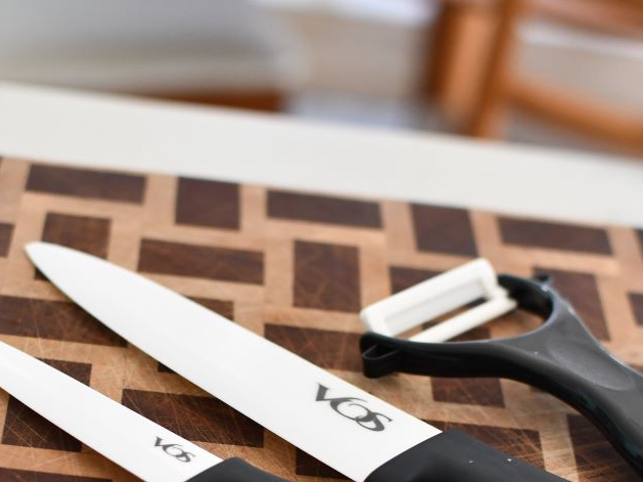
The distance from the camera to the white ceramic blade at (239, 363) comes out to 545 mm.
